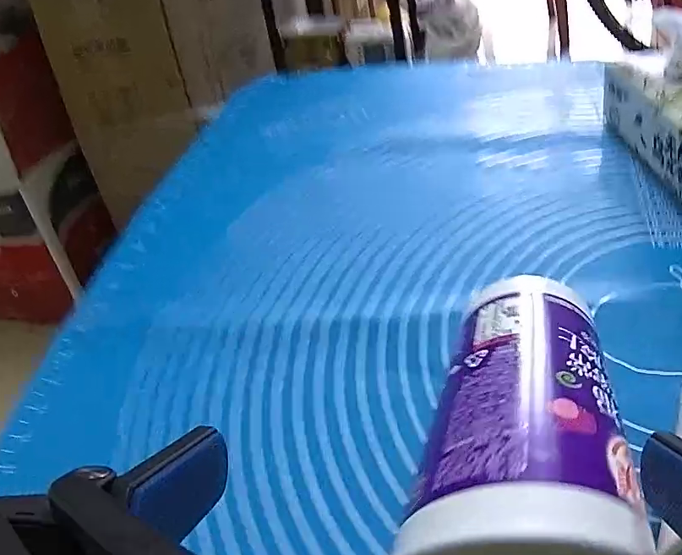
How far does the blue mat near (354,206) lie from the point of view of this shot?
approx. 40.1 centimeters
ok so point (23,431) and point (640,118), which one is further away from the camera in this shot
point (640,118)
Quick one: depth of point (49,214)?
approx. 96.5 centimeters
